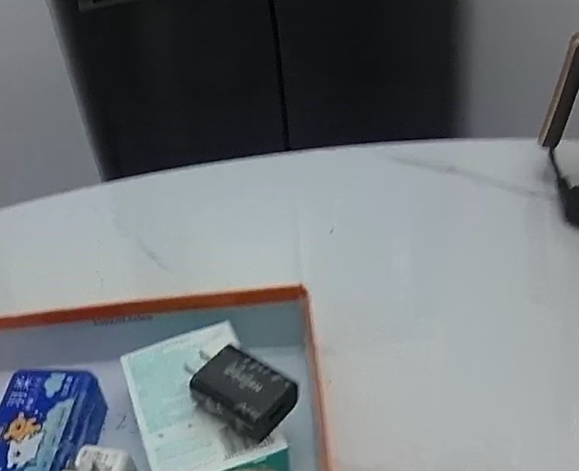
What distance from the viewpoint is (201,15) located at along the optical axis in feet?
3.902

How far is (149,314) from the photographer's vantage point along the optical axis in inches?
13.66

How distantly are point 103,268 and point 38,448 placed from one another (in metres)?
0.204

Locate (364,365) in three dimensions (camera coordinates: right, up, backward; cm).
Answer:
(4.7, -8.0, -35.5)

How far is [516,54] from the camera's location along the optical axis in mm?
1106

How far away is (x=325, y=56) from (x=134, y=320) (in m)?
1.063

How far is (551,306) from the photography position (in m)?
0.390

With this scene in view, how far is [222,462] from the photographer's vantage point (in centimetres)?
26.5

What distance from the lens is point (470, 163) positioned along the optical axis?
0.554 meters

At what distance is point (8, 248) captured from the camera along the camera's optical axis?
19.68 inches

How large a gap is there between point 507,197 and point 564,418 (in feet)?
0.795

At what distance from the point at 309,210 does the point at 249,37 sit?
0.855 m

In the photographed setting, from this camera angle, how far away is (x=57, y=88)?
3.935 feet

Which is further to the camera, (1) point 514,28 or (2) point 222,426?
(1) point 514,28

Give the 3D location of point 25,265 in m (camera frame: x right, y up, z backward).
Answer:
(-0.230, -0.018, -0.474)

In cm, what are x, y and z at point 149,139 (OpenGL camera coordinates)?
(-32.0, 23.4, -134.0)

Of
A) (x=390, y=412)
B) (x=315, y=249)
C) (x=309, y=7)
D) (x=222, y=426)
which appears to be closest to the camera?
(x=222, y=426)

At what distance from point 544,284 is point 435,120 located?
1.082m

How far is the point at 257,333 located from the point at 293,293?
0.036 metres

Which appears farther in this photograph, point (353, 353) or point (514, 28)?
point (514, 28)

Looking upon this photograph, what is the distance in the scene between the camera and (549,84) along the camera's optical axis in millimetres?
1008

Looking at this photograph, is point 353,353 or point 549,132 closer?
point 353,353

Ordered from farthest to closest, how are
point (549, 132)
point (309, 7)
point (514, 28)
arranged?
1. point (309, 7)
2. point (514, 28)
3. point (549, 132)
